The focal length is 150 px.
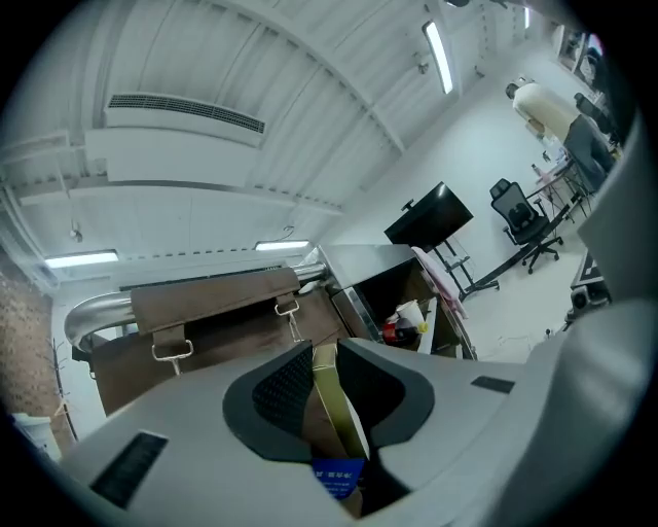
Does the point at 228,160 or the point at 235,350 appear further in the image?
the point at 228,160

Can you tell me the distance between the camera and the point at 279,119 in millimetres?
1375

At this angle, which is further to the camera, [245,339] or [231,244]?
[231,244]

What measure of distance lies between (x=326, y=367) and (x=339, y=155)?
9.324ft

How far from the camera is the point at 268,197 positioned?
2186mm

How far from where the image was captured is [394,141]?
2.26 m

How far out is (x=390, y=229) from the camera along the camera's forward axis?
2.67 m

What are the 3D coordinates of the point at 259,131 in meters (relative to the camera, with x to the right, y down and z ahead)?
(-0.634, -1.229, 1.146)

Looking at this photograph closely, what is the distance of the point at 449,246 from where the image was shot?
7.115 feet

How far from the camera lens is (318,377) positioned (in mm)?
93

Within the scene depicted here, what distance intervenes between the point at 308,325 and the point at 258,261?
3667 mm

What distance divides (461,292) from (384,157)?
288.9cm

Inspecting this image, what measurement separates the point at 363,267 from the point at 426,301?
68.6cm

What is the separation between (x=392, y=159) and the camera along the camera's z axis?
279.6 cm

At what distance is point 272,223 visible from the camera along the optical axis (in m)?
2.83

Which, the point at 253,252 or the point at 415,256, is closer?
the point at 415,256

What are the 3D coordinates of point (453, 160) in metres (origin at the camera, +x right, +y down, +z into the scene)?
(2.245, -1.784, 1.990)

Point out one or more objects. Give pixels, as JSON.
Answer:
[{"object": "blue label", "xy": [338, 477]}]
